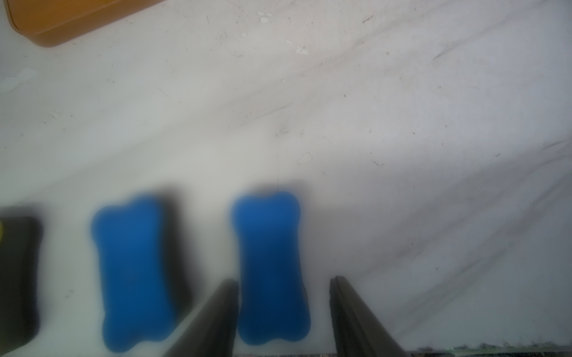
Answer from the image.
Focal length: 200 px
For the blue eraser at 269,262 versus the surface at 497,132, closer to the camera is the blue eraser at 269,262.
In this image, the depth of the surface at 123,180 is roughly 13.2 cm.
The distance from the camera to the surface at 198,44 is 14.5 cm.
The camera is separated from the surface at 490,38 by 14.6 cm.
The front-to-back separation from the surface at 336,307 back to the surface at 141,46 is 5.6 cm.
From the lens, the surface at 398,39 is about 14.6 cm away.
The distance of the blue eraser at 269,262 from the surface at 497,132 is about 17.1 cm.
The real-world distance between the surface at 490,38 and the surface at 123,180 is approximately 27.4 cm.
